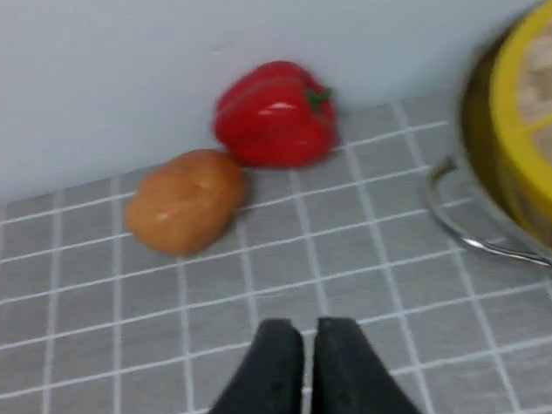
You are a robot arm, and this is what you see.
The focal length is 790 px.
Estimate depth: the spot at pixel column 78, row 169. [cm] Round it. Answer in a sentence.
The distance from the camera to the spot at pixel column 78, row 169 is 64 centimetres.
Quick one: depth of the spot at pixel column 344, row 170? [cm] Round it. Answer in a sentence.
The spot at pixel column 344, row 170 sits 58 centimetres from the camera.
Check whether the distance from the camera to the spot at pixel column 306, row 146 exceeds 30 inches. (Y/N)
N.
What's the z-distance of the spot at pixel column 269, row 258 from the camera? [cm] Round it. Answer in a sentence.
The estimated depth of the spot at pixel column 269, row 258 from the camera is 55 centimetres.
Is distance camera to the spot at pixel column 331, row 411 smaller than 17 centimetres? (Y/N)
Y.
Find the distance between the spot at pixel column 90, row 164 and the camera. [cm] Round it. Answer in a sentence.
Measured from the camera, the spot at pixel column 90, row 164 is 64 centimetres away.
